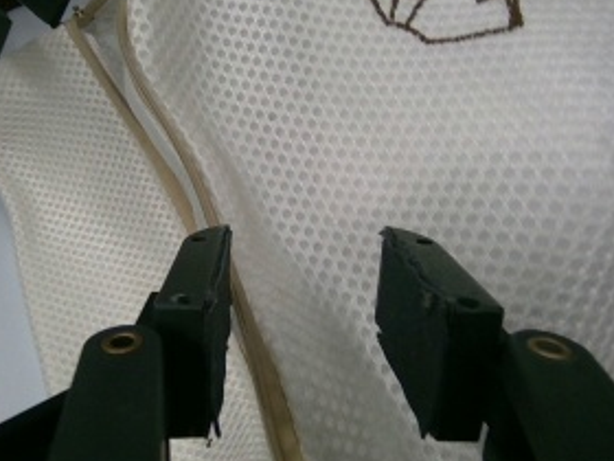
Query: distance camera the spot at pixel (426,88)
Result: 166 millimeters
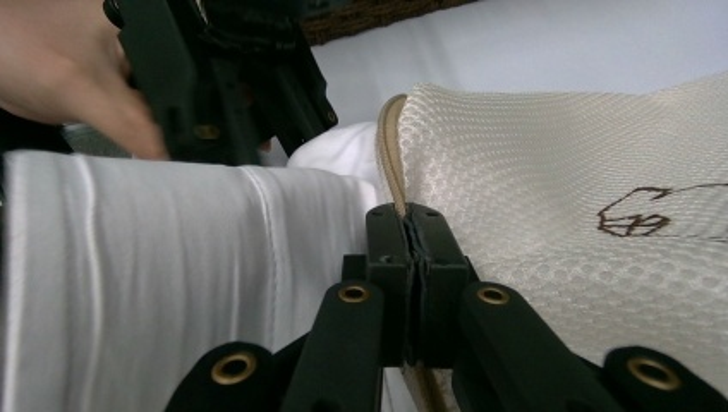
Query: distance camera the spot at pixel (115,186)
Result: 108 millimeters
